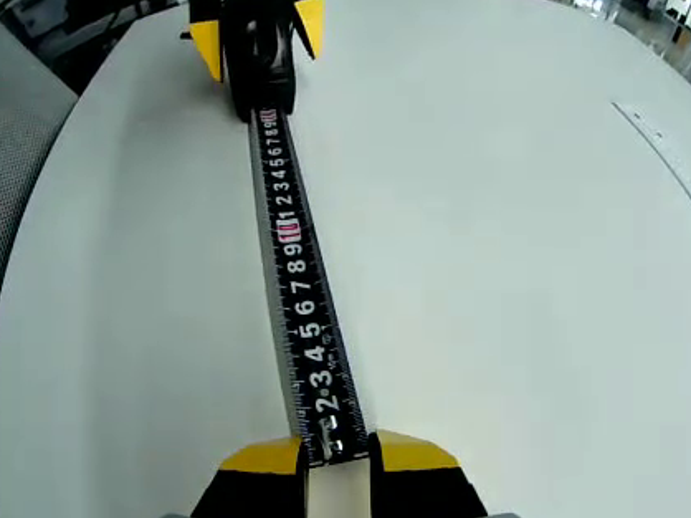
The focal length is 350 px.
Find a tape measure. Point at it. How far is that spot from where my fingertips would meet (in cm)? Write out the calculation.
Where the fingertips would meet: pixel (339, 432), depth ≈ 12.5 cm
Tape measure: pixel (313, 363), depth ≈ 13.0 cm
Ahead = object depth − fingertip depth = 13.0 − 12.5 = 0.5 cm
Right of the fingertips ≈ -1.0 cm
Down from the fingertips ≈ -2.7 cm
Distance = √(ahead² + right² + down²) = √(0.5² + (-1.0)² + (-2.7)²) = 2.9 cm
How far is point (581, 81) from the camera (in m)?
0.279
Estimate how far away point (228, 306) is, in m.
0.157
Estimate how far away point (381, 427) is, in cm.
12.9
